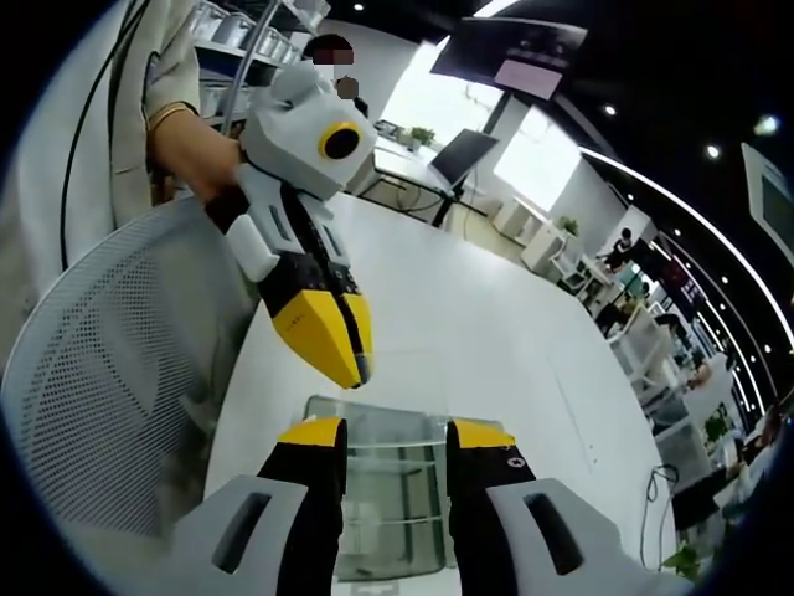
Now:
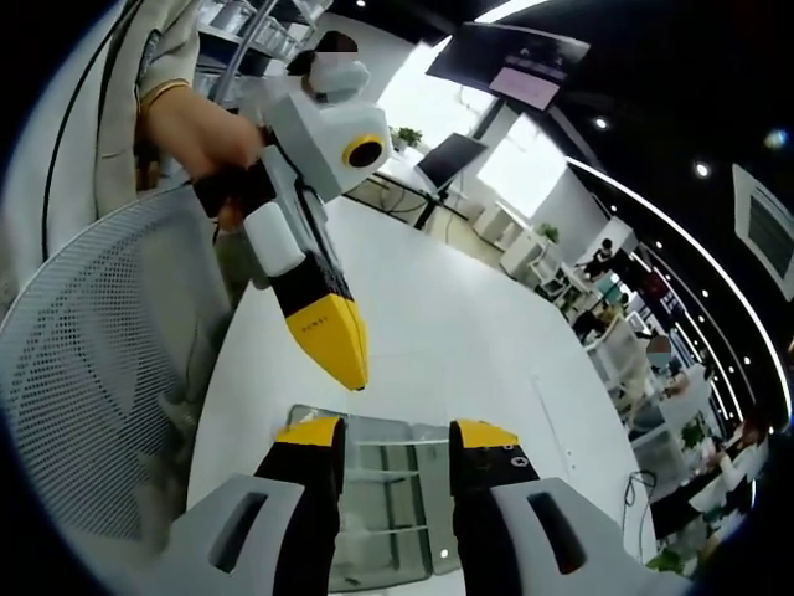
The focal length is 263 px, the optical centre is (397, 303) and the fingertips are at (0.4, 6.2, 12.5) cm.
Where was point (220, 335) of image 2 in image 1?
[241, 335]
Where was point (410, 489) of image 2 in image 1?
[426, 480]
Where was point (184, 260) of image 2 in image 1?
[203, 263]
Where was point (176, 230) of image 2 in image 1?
[194, 235]
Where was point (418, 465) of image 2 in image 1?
[434, 455]
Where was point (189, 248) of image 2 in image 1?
[208, 252]
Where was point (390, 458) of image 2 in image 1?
[407, 449]
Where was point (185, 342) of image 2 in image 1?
[207, 342]
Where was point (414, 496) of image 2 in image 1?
[430, 486]
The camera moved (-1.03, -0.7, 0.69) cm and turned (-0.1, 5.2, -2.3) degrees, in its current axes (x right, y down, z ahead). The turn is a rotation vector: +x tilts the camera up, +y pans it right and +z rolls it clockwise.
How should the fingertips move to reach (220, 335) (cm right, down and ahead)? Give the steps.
Match in image 1: (241, 335)
Lens distortion: too large to triangulate
Estimated depth ~ 25.7 cm
Right of the camera ~ -20.9 cm
Down from the camera ~ 3.8 cm
Offset = (right, down, depth) - fingertips = (-20.9, 3.8, 25.7) - (0.4, 6.2, 12.5) = (-21.3, -2.4, 13.2) cm
Would the fingertips close on that exact spot? no
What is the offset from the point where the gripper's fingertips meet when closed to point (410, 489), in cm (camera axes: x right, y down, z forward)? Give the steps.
Match in image 1: (426, 480)
Lens distortion: too large to triangulate
Estimated depth ~ 19.9 cm
Right of the camera ~ 1.1 cm
Down from the camera ~ 17.3 cm
Offset = (right, down, depth) - fingertips = (1.1, 17.3, 19.9) - (0.4, 6.2, 12.5) = (0.7, 11.1, 7.4) cm
Would the fingertips close on that exact spot? no
